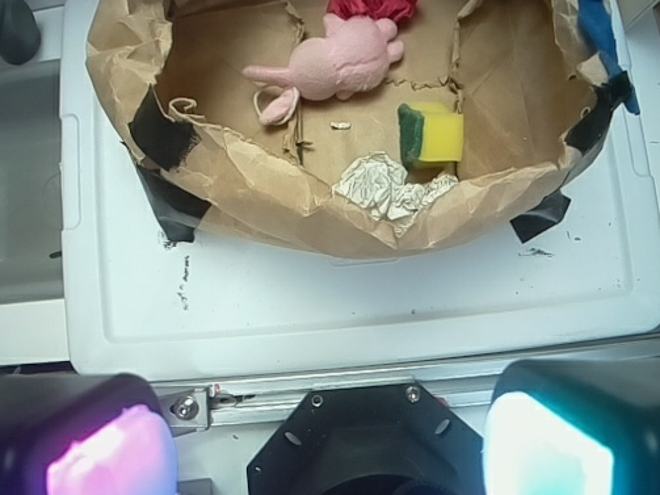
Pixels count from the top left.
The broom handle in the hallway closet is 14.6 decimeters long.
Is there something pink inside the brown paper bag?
Yes, there is a pink plush toy in the bag.
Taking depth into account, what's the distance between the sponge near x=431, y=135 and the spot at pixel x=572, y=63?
0.075 m
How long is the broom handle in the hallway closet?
The broom handle is 14.6 decimeters long.
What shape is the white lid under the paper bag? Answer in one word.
Rectangular
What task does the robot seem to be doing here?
Picking items from a paper bag
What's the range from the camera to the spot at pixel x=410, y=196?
0.244 m
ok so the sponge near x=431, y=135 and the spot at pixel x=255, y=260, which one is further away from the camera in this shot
The spot at pixel x=255, y=260
